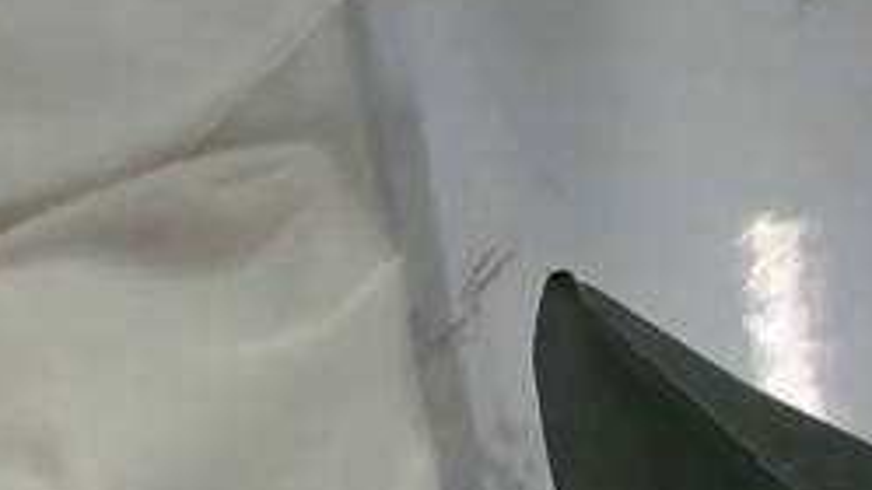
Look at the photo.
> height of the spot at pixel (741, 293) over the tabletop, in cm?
0.0
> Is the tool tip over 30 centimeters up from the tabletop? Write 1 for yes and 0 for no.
0.
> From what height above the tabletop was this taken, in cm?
28.6
